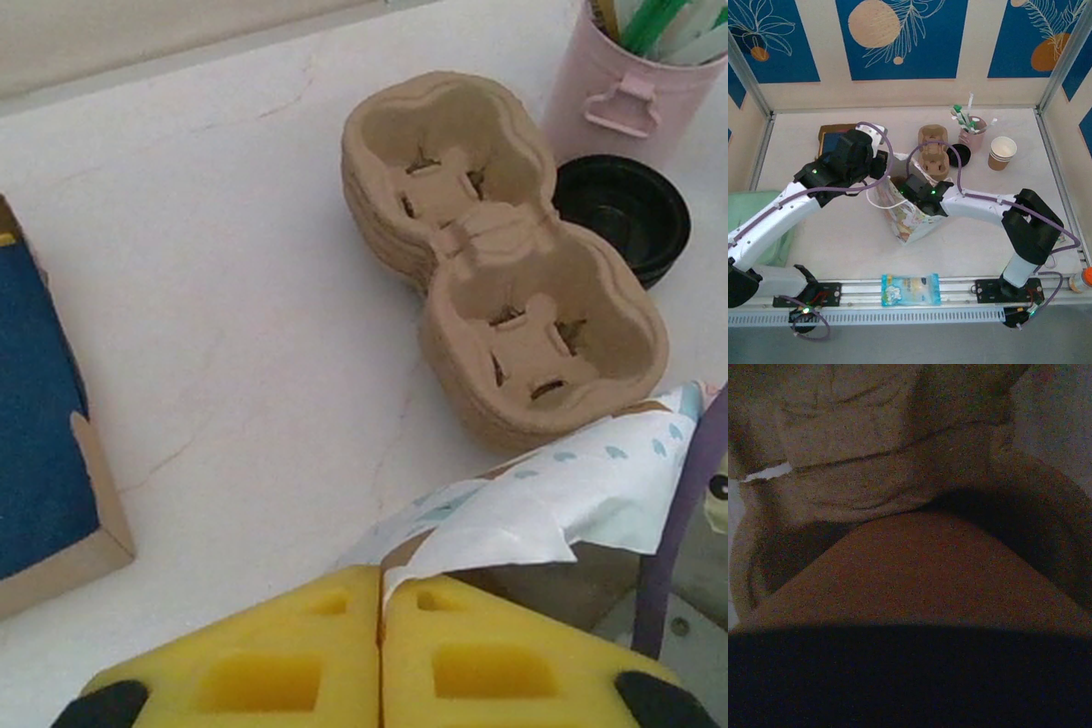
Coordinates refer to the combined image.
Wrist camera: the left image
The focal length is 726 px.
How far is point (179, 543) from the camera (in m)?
0.365
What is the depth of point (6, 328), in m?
0.398
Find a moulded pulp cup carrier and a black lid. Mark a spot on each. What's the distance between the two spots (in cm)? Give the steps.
Moulded pulp cup carrier: pixel (497, 261), depth ≈ 36.5 cm
Black lid: pixel (625, 215), depth ≈ 45.2 cm
Offset across the image ≈ 10.3 cm
Depth offset = 45.2 − 36.5 = 8.7 cm
Straight-line distance = √(offset across the image² + depth offset²) = √(10.3² + 8.7²) = 13.5 cm
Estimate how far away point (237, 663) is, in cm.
7.1
